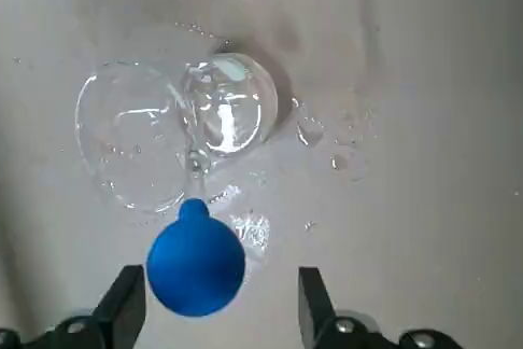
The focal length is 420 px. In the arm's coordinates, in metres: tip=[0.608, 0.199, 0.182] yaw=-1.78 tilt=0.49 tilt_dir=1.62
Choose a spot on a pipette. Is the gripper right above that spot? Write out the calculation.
Pipette: pixel (195, 256)
Going straight down, the gripper lands at: (222, 282)
Gap right in the picture: about 0.002 m
Gap up in the picture: about 0.020 m
Picture right, in the arm's axes = (cos(yaw), sin(yaw)) = (cos(-1.78), sin(-1.78)) = (-0.208, -0.978)
Picture up, in the arm's axes = (-sin(yaw), cos(yaw)) = (0.978, -0.208)
Move = gap right * picture right + gap up * picture up = 0.002 * (-0.208, -0.978) + 0.020 * (0.978, -0.208) = (0.019, -0.006) m
Target = tip + move = (0.608, 0.199) + (0.019, -0.006) = (0.627, 0.193) m
Length of the move = sqrt(0.019^2 + (-0.006)^2) = 0.01992 m
Lined up (within 0.02 m)? 0.01992 < 0.02, so yes
